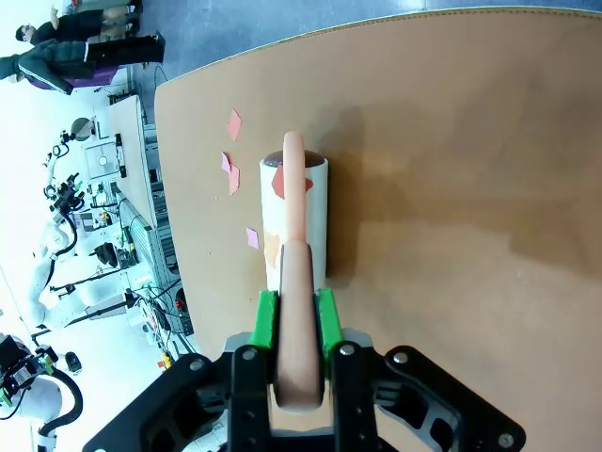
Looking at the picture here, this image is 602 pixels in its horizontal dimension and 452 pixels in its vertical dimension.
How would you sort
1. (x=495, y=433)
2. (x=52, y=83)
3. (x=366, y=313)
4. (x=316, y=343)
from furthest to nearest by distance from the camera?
(x=52, y=83)
(x=366, y=313)
(x=316, y=343)
(x=495, y=433)

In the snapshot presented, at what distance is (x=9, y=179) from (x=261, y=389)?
4961 mm

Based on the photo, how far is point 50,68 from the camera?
2.208 meters

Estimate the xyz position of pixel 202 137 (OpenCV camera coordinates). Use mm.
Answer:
(-123, -120, 402)

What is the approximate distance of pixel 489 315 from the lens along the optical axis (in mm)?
161

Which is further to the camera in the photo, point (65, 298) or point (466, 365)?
point (65, 298)

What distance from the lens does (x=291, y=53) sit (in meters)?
0.234

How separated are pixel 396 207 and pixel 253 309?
0.855 ft

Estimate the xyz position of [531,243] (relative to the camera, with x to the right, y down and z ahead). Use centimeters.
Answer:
(10.7, 0.4, 13.4)

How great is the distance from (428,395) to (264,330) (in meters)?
0.063

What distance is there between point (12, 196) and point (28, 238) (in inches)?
24.63

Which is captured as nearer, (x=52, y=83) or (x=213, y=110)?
(x=213, y=110)

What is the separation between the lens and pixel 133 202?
1.721m

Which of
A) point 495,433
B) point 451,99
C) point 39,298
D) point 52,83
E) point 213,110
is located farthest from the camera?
point 52,83

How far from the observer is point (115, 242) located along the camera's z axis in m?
2.142

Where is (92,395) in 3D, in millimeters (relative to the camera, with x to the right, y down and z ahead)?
(-2382, 1846, 3070)

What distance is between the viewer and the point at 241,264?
0.399 m

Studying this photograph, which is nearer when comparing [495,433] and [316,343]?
[495,433]

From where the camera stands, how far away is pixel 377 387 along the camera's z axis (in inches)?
4.12

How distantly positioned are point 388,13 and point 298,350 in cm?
115.3

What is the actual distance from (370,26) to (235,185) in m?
0.227

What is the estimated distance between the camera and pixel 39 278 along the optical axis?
1.334 meters

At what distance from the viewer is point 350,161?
218 millimetres
